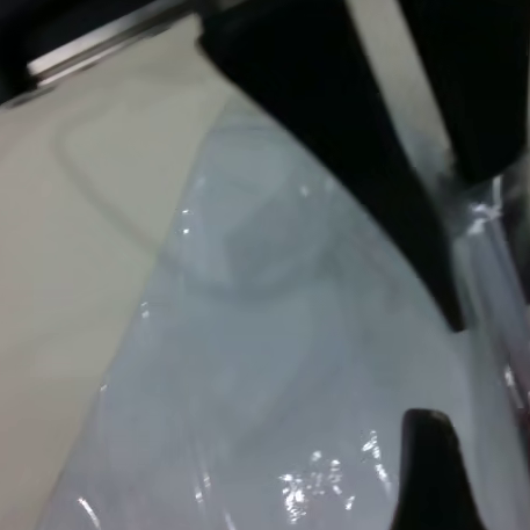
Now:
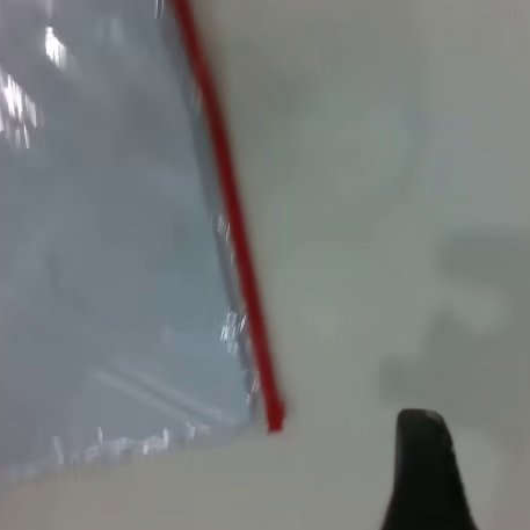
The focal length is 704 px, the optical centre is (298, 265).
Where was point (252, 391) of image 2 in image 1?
out of view
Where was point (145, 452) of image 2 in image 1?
out of view
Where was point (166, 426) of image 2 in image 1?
out of view
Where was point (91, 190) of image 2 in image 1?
[508, 511]
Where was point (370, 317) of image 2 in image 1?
out of view
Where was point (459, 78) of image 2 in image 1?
out of view
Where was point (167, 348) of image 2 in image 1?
out of view
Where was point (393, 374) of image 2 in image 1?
out of view
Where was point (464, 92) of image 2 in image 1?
out of view
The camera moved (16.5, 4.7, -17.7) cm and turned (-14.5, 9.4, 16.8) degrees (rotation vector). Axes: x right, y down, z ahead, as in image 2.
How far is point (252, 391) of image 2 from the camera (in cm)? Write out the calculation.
Match in image 1: out of view, so can't triangulate
Estimated depth ~ 42.0 cm
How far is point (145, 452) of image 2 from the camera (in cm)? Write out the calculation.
Match in image 1: out of view, so can't triangulate
Estimated depth ~ 42.7 cm
